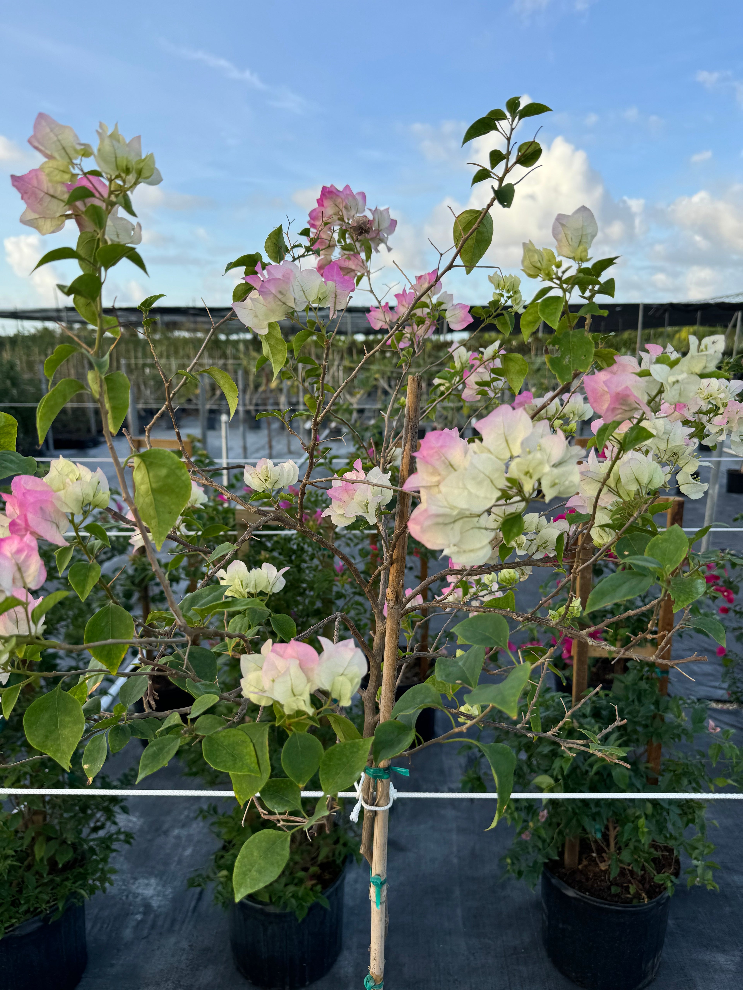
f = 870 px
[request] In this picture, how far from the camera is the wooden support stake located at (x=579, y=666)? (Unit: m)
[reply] 1.752m
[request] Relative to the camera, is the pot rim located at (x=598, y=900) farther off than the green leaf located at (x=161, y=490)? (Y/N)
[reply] Y
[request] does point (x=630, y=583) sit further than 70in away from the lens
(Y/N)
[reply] N
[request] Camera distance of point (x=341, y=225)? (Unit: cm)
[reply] 110.3cm
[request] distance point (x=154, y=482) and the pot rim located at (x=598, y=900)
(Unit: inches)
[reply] 54.6in
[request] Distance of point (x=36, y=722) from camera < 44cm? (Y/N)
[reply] N
